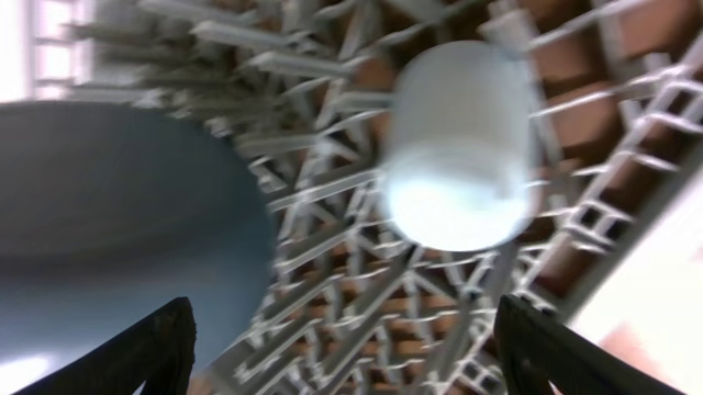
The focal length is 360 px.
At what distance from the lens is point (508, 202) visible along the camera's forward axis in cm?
13.1

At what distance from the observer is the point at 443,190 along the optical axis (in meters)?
0.134

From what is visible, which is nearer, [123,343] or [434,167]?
[123,343]

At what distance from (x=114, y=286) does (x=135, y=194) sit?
42 mm

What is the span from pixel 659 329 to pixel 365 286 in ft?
0.591

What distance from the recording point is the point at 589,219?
0.196m

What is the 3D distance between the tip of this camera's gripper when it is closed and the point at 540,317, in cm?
4.7

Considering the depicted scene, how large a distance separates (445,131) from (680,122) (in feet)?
0.402

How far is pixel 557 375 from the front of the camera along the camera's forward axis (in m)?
0.074

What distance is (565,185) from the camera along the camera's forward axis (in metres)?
0.198

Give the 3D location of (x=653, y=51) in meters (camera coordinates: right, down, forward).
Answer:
(0.148, -0.070, 0.172)

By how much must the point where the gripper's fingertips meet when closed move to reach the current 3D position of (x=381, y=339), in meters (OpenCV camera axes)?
(0.027, 0.081, 0.192)

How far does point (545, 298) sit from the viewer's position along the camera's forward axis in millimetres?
216

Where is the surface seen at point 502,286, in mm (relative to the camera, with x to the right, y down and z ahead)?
(96, 57, 220)

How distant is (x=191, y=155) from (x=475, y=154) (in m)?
0.133

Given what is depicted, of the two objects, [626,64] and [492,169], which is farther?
[626,64]

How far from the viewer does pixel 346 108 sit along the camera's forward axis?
0.253m

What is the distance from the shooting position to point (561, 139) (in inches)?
7.82

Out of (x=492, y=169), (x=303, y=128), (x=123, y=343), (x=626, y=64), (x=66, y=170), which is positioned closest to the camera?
(x=123, y=343)

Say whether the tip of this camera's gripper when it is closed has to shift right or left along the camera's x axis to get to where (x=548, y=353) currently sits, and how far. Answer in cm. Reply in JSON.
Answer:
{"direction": "right", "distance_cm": 4.3}

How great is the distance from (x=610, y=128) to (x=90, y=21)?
0.399m

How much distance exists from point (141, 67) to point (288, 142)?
14.4cm

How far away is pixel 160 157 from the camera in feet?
0.560

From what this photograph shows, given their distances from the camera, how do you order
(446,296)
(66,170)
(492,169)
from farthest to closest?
(446,296) → (66,170) → (492,169)

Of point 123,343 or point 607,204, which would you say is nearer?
point 123,343

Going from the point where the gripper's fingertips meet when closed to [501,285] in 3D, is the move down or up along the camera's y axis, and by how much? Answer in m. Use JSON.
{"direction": "down", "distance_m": 0.021}

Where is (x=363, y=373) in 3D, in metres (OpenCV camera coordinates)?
(0.013, 0.155, 0.309)
